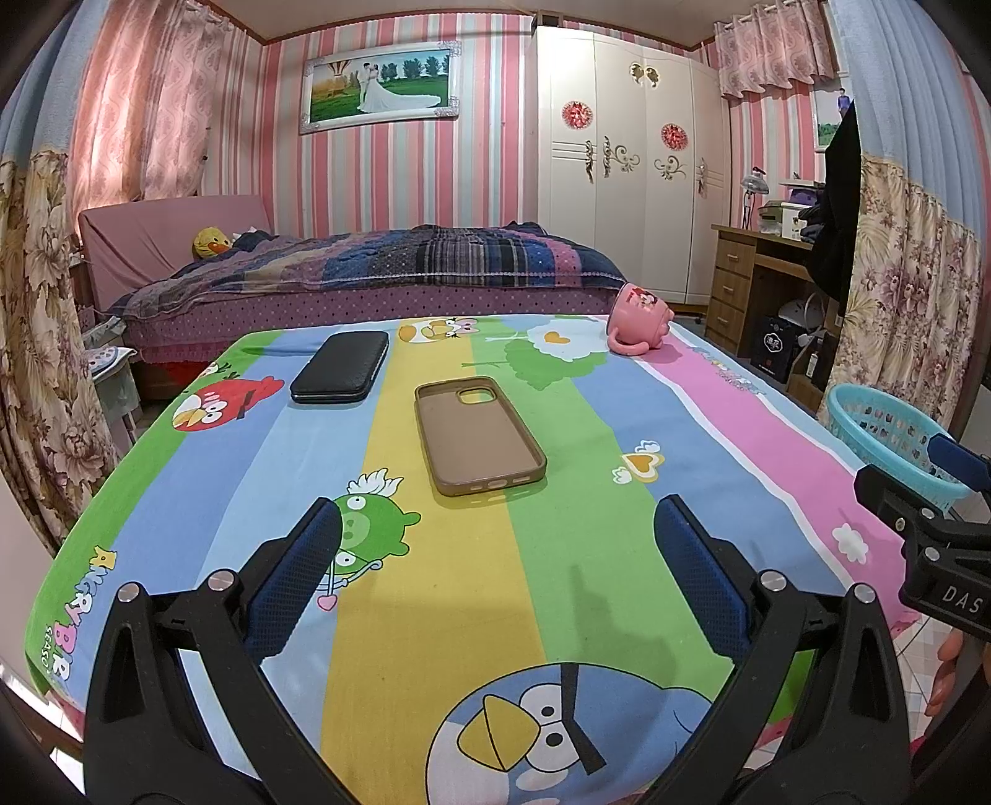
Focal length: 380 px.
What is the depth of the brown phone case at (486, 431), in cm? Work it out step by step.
Real span: about 7.8 cm
Endpoints: (424, 445), (523, 423)
Span in pixels = sqrt((523 - 424)^2 + (445 - 423)^2) = 101 px
Distance = focal length * real span / span in pixels = 380 * 7.8 / 101 = 29.3 cm
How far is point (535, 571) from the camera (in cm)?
18.3
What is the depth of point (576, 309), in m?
1.20
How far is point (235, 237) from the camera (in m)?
2.02
